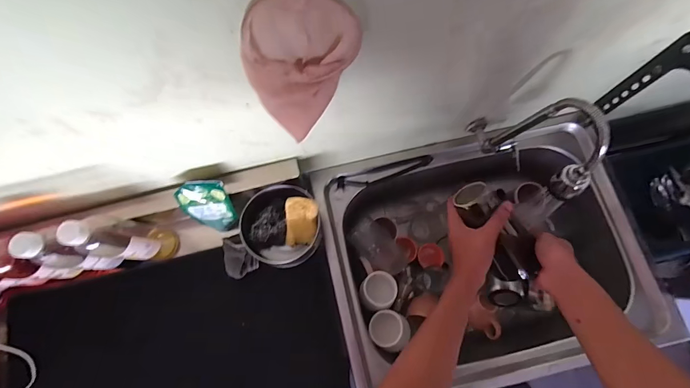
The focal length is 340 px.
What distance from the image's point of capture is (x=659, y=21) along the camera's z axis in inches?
19.02

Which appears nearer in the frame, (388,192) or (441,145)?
(441,145)

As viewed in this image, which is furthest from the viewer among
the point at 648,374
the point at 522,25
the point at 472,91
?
the point at 472,91

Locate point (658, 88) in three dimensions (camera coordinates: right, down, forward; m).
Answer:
(0.849, -0.286, 0.923)

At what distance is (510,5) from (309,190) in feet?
1.532

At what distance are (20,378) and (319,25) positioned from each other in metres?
0.803

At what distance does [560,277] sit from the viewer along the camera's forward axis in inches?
18.59

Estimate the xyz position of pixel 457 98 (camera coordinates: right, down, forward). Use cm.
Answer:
(17.3, -14.7, 52.7)

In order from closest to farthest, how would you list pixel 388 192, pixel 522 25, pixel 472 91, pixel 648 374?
pixel 648 374
pixel 522 25
pixel 472 91
pixel 388 192

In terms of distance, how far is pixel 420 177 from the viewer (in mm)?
953

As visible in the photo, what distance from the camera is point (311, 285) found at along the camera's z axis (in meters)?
0.833

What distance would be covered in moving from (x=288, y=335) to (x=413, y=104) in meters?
0.569

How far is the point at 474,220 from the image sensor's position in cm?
54.5

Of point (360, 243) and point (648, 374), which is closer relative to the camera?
point (648, 374)

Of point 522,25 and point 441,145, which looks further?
point 441,145

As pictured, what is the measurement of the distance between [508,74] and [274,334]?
673 millimetres

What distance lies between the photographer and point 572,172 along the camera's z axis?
51.2 cm

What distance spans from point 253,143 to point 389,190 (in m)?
0.519

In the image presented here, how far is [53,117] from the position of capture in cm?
38.1

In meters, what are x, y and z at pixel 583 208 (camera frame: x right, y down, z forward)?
(0.525, 0.032, 0.750)

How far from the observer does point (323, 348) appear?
814mm

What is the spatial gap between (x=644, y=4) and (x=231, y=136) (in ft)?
1.829

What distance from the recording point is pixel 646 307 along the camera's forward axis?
646 millimetres
